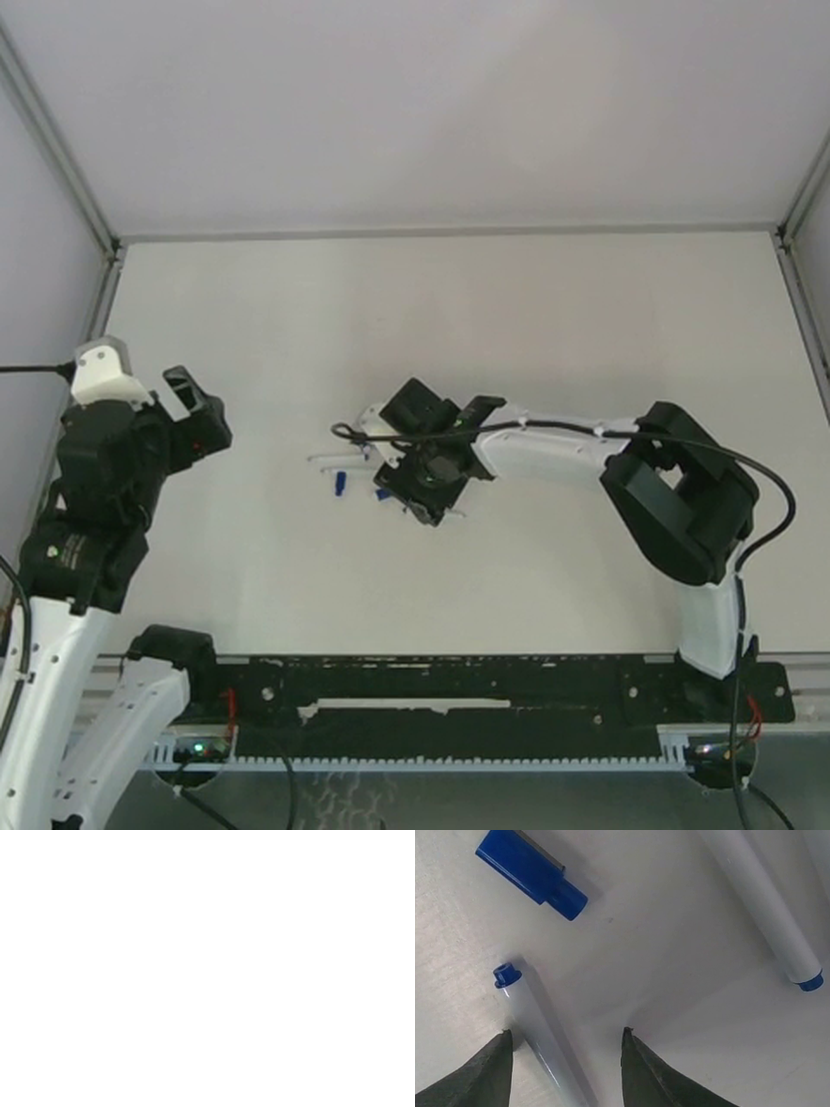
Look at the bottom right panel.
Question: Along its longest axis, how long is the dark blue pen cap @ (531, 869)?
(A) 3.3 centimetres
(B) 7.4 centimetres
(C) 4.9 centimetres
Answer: A

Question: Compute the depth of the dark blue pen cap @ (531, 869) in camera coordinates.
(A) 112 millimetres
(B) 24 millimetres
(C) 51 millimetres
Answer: A

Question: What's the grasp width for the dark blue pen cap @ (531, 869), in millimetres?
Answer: 12 millimetres.

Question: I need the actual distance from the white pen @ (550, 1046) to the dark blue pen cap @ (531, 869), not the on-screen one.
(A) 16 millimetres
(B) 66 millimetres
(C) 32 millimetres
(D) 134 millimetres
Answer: B

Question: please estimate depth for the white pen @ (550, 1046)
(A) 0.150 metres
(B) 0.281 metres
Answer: A

